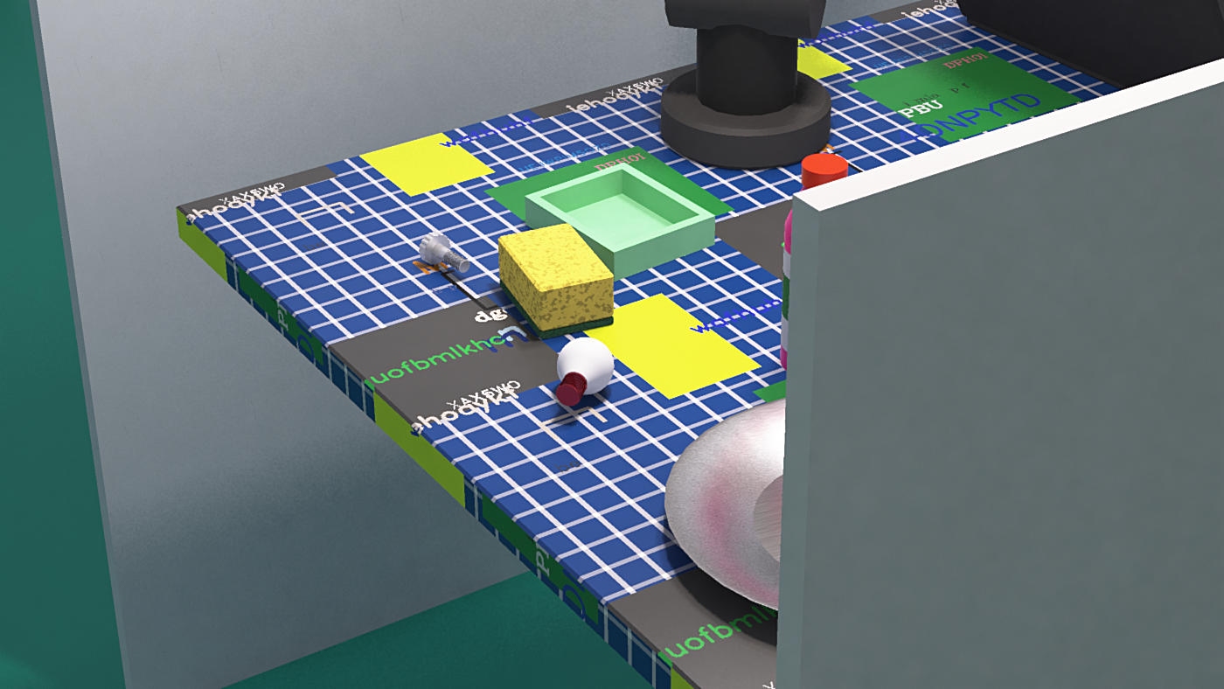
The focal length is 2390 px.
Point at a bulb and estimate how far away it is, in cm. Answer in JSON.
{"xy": [583, 369], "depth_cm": 156.8}
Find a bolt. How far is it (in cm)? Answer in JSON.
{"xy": [441, 252], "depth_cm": 173.6}
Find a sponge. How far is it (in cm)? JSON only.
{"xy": [556, 281], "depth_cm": 164.5}
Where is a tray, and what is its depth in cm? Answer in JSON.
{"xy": [624, 219], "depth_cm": 180.5}
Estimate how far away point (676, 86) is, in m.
1.934
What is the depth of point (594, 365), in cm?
157.1
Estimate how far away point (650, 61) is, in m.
2.337
